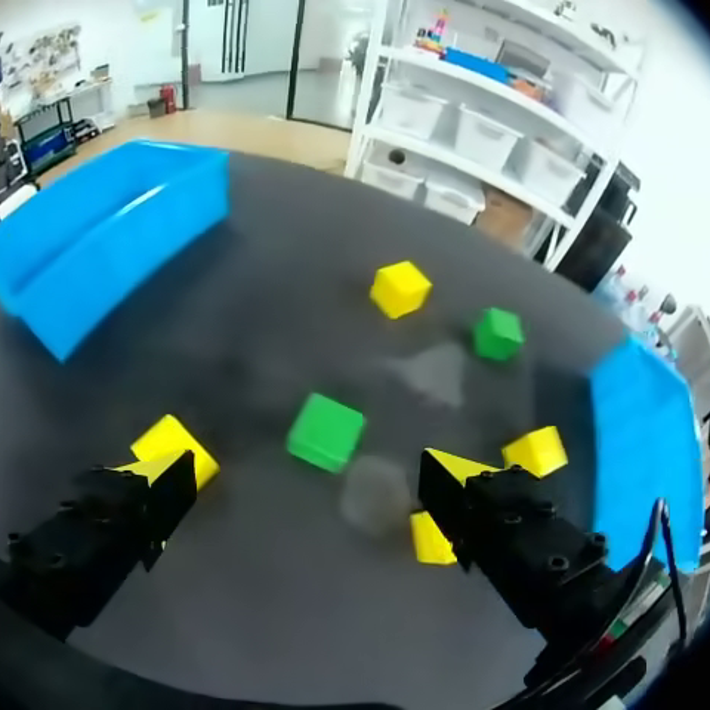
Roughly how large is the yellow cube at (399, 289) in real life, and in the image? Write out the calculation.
Real size: about 4.3 cm
Edges: (379, 269), (418, 308)
Apparent size = sqrt((418 - 379)^2 + (308 - 269)^2) = 55 px
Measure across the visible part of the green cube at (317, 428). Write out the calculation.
Real size: about 3.2 cm
Edges: (297, 419), (354, 447)
Apparent size = sqrt((354 - 297)^2 + (447 - 419)^2) = 64 px
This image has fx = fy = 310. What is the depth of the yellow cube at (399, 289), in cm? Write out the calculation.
Distance = focal length * real size / apparent size = 310 * 4.3 / 55 = 24.2 cm
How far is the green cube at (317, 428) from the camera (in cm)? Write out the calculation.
Distance = focal length * real size / apparent size = 310 * 3.2 / 64 = 15.5 cm
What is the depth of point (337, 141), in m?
2.364
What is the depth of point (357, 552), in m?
0.142
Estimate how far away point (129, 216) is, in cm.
18.2
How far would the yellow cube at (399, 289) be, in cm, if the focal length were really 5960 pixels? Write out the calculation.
Distance = focal length * real size / apparent size = 5960 * 4.3 / 55 = 466.0 cm
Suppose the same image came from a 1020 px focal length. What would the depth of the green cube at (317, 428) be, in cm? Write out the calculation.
Distance = focal length * real size / apparent size = 1020 * 3.2 / 64 = 51.0 cm
